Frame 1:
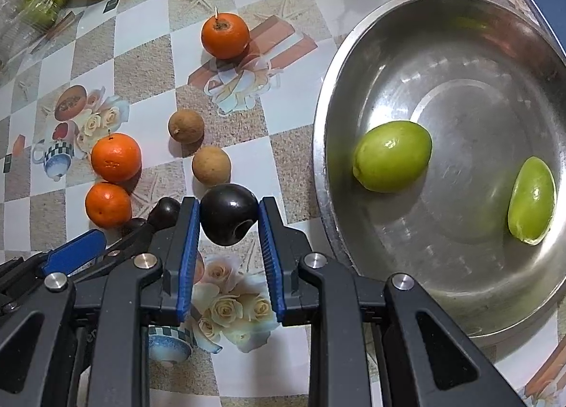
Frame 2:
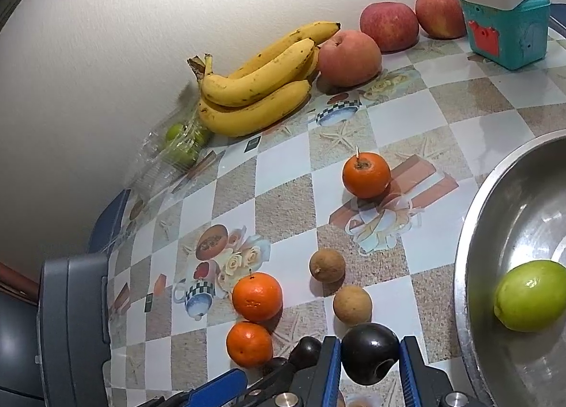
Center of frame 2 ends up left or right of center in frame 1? left
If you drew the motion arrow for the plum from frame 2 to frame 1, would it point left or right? left
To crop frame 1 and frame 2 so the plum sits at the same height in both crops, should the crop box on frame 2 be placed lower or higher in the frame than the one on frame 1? lower
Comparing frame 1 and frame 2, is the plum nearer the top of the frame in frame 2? no
